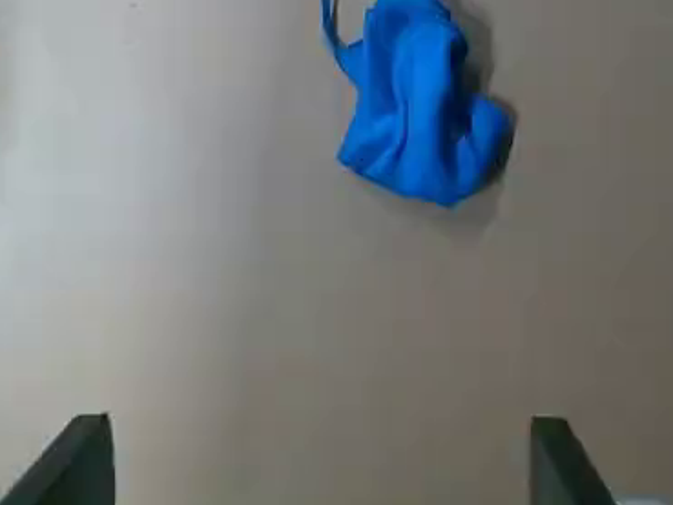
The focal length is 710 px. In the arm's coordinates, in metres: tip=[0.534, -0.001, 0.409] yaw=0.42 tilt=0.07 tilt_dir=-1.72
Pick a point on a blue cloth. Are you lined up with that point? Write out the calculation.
Blue cloth: at (418, 110)
Spot straight below the gripper: (374, 160)
Offset right in the picture ≈ 0.031 m
Offset up in the picture ≈ 0.039 m
Picture right, in the arm's axes = (cos(yaw), sin(yaw)) = (cos(0.42), sin(0.42)) = (0.913, 0.408)
Picture up, in the arm's axes = (-sin(yaw), cos(yaw)) = (-0.408, 0.913)
Move = offset right * picture right + offset up * picture up = 0.031 * (0.913, 0.408) + 0.039 * (-0.408, 0.913) = (0.012, 0.048) m
New position = tip + move = (0.534, -0.001) + (0.012, 0.048) = (0.546, 0.047) m
Length of the move = sqrt(0.012^2 + 0.048^2) = 0.049 m
Lined up (within 0.02 m)? 0.049 >= 0.02, so no
